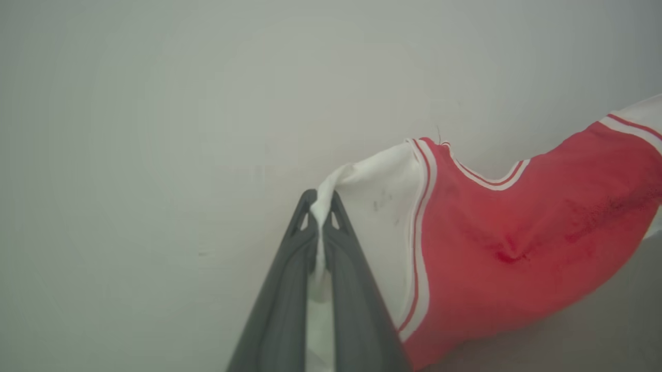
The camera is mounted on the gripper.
From the lens, point (224, 72) is about 242 millimeters away.
The camera sees the plain pale wall seen at (155, 104) at a depth of 226 millimeters.
From point (155, 17) to the plain pale wall seen at (155, 104) it is 79 millimeters.
The direct distance between point (133, 73) and point (167, 121) works out to 52 millimeters.
Point (169, 108) sits 230 millimeters from the camera.
